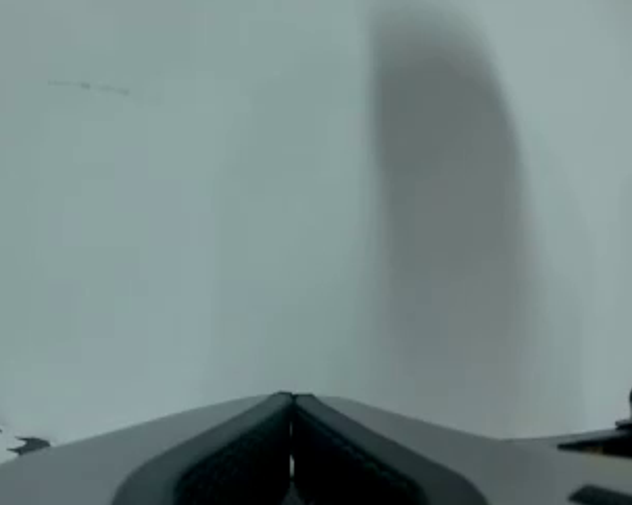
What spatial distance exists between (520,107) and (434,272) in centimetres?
27.7

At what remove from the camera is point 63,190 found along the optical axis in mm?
242

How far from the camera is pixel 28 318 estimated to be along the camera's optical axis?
0.756 feet

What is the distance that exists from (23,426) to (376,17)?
0.61 metres

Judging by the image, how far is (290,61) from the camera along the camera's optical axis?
11.86 inches

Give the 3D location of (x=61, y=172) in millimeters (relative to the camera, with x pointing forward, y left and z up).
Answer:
(241, 242, 77)

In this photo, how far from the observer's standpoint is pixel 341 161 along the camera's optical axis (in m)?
0.32

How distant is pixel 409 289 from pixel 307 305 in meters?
0.12

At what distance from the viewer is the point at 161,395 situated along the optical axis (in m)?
0.27

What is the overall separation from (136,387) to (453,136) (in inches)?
17.36

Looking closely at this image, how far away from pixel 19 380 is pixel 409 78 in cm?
54.0

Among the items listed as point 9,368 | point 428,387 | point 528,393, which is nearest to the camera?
point 9,368

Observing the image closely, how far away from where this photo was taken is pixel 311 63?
12.10 inches

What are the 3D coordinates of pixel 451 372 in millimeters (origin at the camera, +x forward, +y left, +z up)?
(357, -165, -144)

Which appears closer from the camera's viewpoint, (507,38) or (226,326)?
(226,326)

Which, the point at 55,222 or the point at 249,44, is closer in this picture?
the point at 55,222

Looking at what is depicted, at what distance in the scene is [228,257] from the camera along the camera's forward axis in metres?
0.29

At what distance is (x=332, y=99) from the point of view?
314 mm

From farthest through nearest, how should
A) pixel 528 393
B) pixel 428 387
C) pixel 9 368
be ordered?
pixel 528 393 > pixel 428 387 > pixel 9 368

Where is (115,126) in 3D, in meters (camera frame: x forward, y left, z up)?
(0.255, 0.191, 0.123)

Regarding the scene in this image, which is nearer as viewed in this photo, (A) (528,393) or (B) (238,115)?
(B) (238,115)

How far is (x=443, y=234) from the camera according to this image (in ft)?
1.15

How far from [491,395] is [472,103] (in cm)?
37.9
